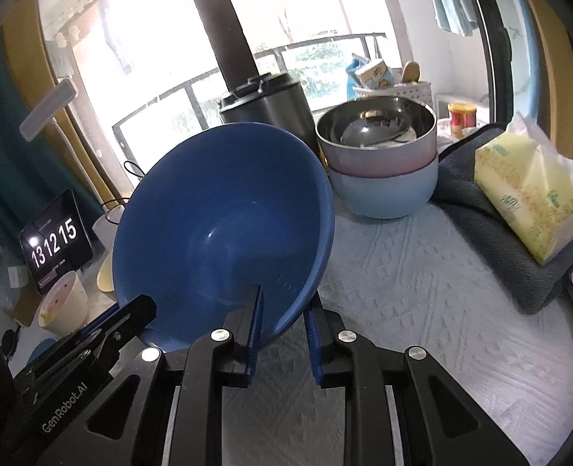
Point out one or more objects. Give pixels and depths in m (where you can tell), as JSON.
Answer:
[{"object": "light blue bowl", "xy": [383, 188], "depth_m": 0.177}, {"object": "dark pot", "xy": [266, 97], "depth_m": 0.171}, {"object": "steel-lined pink bowl", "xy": [376, 131], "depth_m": 0.207}, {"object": "grey towel", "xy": [493, 229]}, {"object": "tissue pack", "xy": [527, 195]}]

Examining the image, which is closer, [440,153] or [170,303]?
[170,303]

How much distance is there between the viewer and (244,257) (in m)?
0.185

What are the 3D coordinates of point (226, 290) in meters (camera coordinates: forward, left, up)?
(0.174, 0.047, -0.045)

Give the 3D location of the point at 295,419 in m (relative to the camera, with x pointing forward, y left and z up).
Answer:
(0.116, -0.007, -0.123)

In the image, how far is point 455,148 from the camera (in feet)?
0.659

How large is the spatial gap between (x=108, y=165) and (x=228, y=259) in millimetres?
2191

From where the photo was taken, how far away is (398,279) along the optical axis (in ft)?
0.569

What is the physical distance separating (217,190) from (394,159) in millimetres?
148

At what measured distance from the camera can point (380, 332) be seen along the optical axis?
0.479 ft

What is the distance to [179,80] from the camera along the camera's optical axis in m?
1.407

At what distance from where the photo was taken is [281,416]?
12.0 cm

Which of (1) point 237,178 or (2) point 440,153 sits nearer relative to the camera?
(1) point 237,178

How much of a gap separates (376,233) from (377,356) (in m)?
0.170

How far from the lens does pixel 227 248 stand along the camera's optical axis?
0.635 ft

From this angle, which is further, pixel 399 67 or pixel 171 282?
pixel 399 67

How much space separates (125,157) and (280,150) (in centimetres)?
219.9

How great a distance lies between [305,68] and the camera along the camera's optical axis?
1.543 meters
